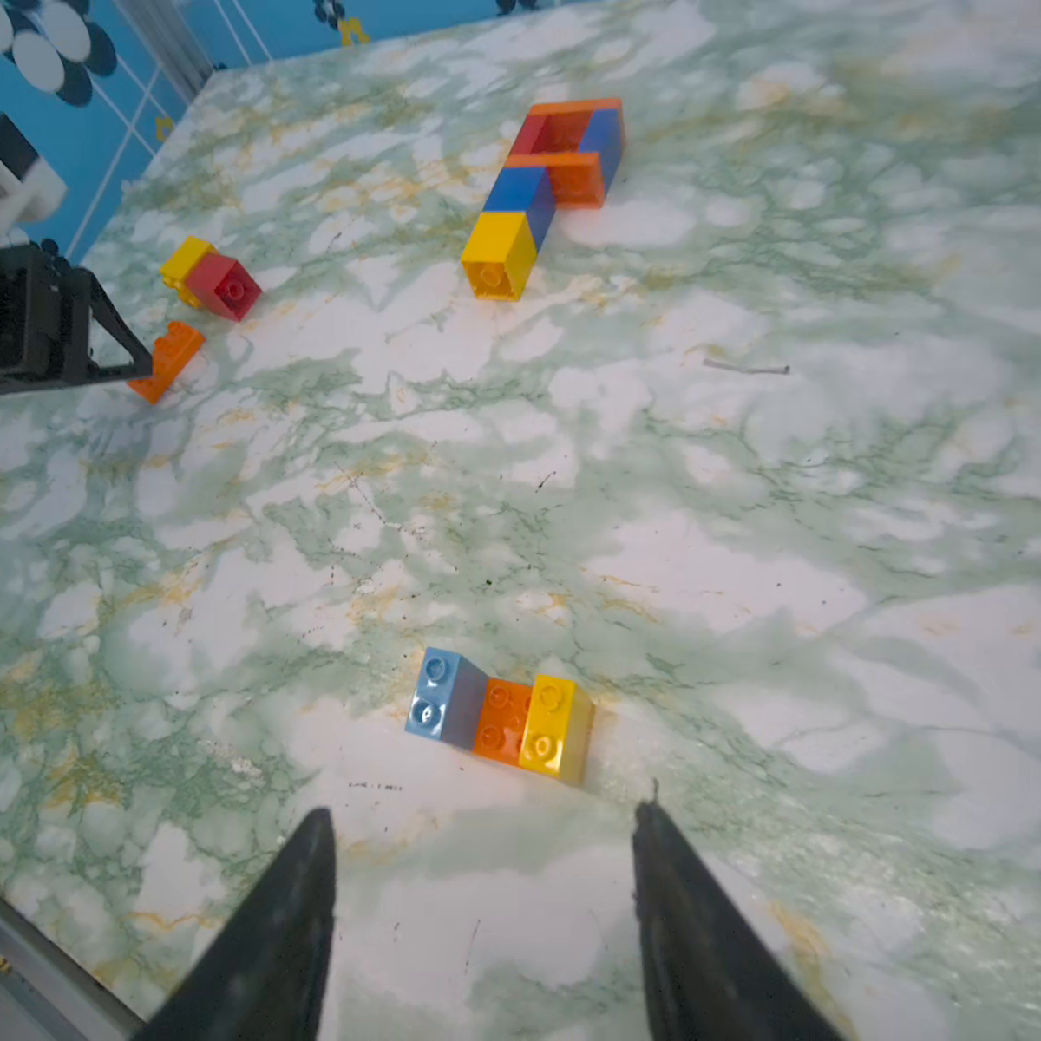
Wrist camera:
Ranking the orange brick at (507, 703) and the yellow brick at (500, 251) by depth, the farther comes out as the yellow brick.
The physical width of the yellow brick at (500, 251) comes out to 48 millimeters.
